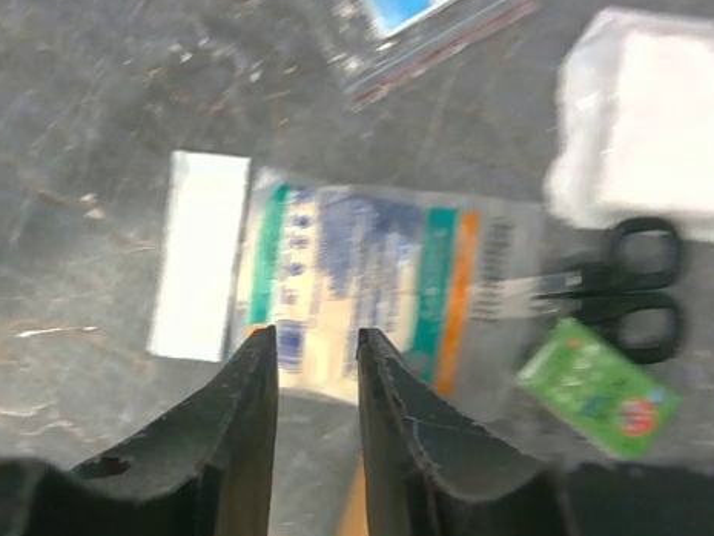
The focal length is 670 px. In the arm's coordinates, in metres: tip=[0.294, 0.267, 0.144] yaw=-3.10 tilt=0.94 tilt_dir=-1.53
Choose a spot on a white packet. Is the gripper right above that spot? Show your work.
White packet: at (682, 88)
Where the gripper would land: (319, 323)
Gap right in the image: about 0.154 m
Gap up in the image: about 0.100 m
Image right, in the arm's axes = (cos(yaw), sin(yaw)) = (cos(-3.10), sin(-3.10)) = (-0.999, -0.042)
Image up, in the arm's axes = (-sin(yaw), cos(yaw)) = (0.042, -0.999)
Move = gap right * image right + gap up * image up = 0.154 * (-0.999, -0.042) + 0.100 * (0.042, -0.999) = (-0.150, -0.106) m
Target = tip + move = (0.294, 0.267) + (-0.150, -0.106) = (0.144, 0.161) m
Length of the move = sqrt((-0.150)^2 + (-0.106)^2) = 0.184 m
Lined up (within 0.02 m)? 0.184 >= 0.02, so no
